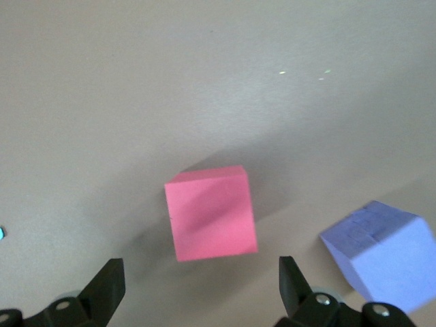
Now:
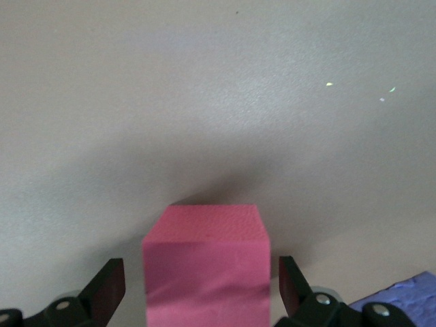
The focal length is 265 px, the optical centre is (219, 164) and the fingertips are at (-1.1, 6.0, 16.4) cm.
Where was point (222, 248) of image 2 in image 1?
[217, 182]
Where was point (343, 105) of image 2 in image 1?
[293, 86]
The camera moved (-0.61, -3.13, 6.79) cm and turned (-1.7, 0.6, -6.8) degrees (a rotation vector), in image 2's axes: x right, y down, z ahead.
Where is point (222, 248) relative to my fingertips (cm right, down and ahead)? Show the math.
Same point in image 1: (217, 182)
Lens distortion: small
With the camera's turn undone = (217, 182) rotated by (1.7, -0.6, 6.8) degrees = (213, 174)
Disparity in y = 174 - 248 = -74 px
Pixels from centre = 174 - 164 = 10 px
Depth = (focal length × move down - pixels from centre × move ahead) / disparity = (265 × (-3.13) - 10 × 6.79) / (-74) = (-829.45 - 67.9) / (-74) = -897.35 / (-74) = 12.1 cm
Right of the camera = (x - centre x) × depth / focal length = (222 - 219) × 12.1 / 265 = 0.1 cm
Down from the camera = (y - centre y) × depth / focal length = (248 - 164) × 12.1 / 265 = 3.8 cm
From the fingertips = (right, down, depth) - fingertips = (0.1, 3.8, 12.1) - (-1.1, 6.0, 16.4) = (1.2, -2.2, -4.3) cm
Between the fingers? no
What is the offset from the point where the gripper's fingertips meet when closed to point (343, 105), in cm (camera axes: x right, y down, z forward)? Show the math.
Same point in image 1: (293, 86)
Lens distortion: small
With the camera's turn undone = (293, 86) rotated by (1.7, -0.6, 6.8) degrees = (300, 87)
Disparity in x = 300 - 343 = -43 px
Pixels from centre = 300 - 219 = 81 px
Depth = (focal length × move right - pixels from centre × move ahead) / disparity = (265 × (-0.61) - 81 × 6.79) / (-43) = (-161.65 - 549.99) / (-43) = -711.64 / (-43) = 16.5 cm
Right of the camera = (x - centre x) × depth / focal length = (343 - 219) × 16.5 / 265 = 7.7 cm
Down from the camera = (y - centre y) × depth / focal length = (105 - 164) × 16.5 / 265 = -3.7 cm
From the fingertips = (right, down, depth) - fingertips = (7.7, -3.7, 16.5) - (-1.1, 6.0, 16.4) = (8.8, -9.7, 0.1) cm
Between the fingers? no
